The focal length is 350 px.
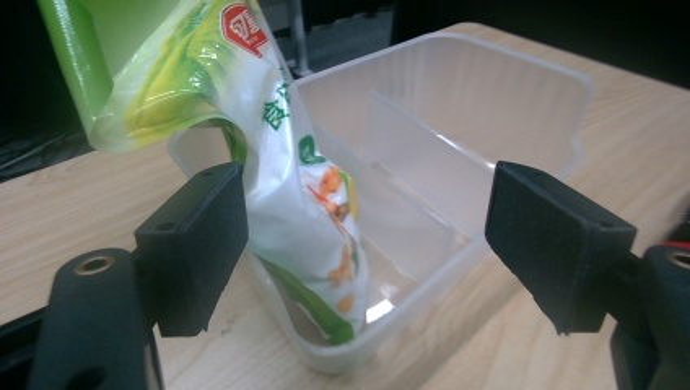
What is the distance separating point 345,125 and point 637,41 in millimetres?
891

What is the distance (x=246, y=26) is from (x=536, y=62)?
0.20 meters

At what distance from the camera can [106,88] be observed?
0.290 feet

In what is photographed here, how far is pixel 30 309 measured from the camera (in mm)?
217

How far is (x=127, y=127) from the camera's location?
0.09 metres

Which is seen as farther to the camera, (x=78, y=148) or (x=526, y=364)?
(x=78, y=148)

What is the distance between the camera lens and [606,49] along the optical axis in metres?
0.85

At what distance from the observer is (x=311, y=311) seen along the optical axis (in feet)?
0.55

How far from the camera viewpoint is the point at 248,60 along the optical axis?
0.12 meters

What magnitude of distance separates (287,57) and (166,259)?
2.00m

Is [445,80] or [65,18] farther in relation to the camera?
[445,80]

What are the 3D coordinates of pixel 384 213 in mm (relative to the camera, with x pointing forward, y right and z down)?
(216, 25, 12)

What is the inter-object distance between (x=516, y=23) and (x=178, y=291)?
1272 mm

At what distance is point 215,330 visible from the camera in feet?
0.67

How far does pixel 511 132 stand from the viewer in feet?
0.90

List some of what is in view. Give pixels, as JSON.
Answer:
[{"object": "green snack bag", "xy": [314, 202]}, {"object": "clear tub", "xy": [521, 90]}]

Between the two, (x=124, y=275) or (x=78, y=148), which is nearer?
(x=124, y=275)

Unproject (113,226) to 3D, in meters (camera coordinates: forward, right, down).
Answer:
(0.265, -0.175, 0.025)
